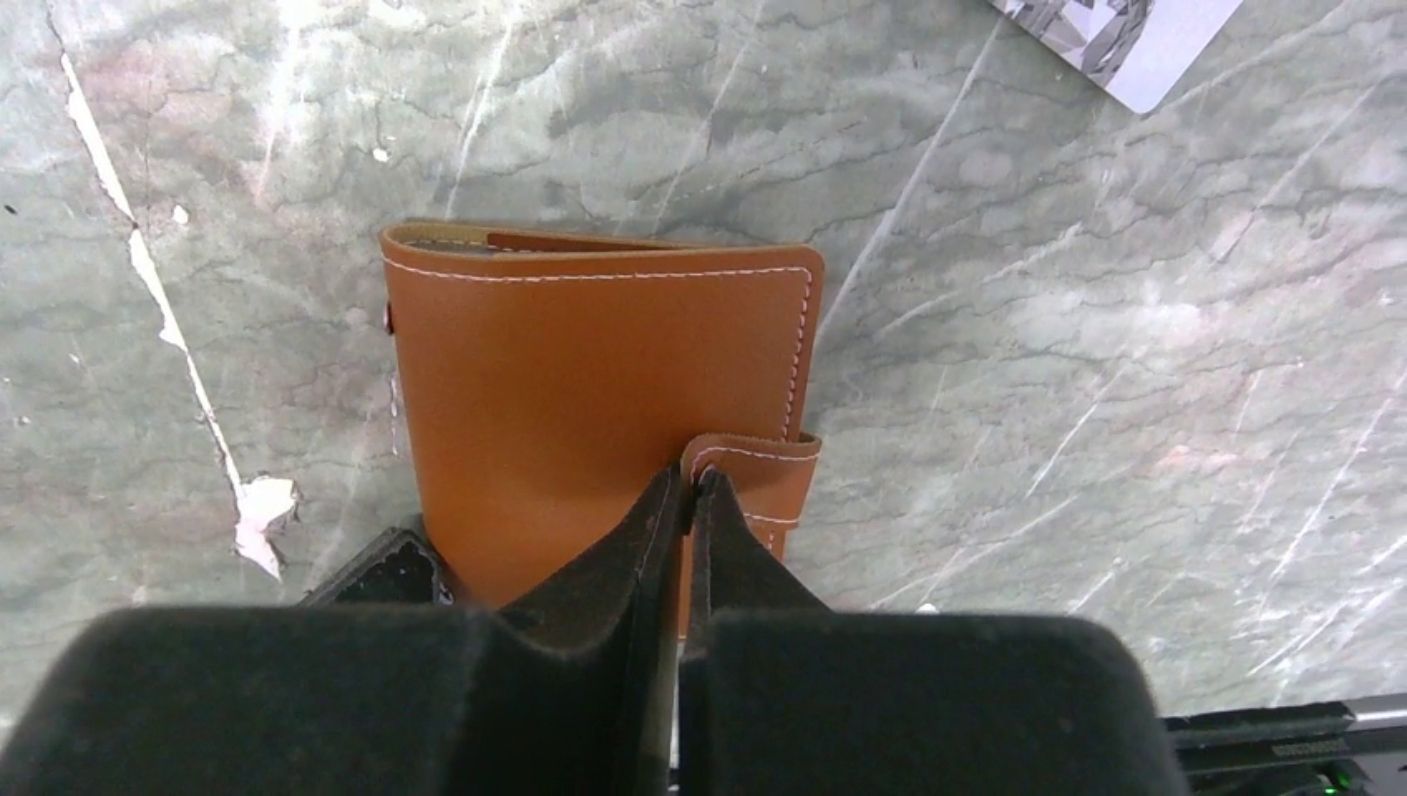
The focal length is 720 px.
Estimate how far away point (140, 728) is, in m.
0.030
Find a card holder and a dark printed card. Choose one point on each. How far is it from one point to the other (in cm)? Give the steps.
Card holder: pixel (603, 355), depth ≈ 13.1 cm
Dark printed card: pixel (1130, 42), depth ≈ 12.2 cm
Difference in the image plane ≈ 10.6 cm
Depth difference = 13.1 - 12.2 = 0.9 cm
Distance = sqrt(difference in the image plane^2 + depth difference^2) = sqrt(10.6^2 + 0.9^2) = 10.6 cm
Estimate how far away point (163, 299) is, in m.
0.130
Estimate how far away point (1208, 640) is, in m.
0.246
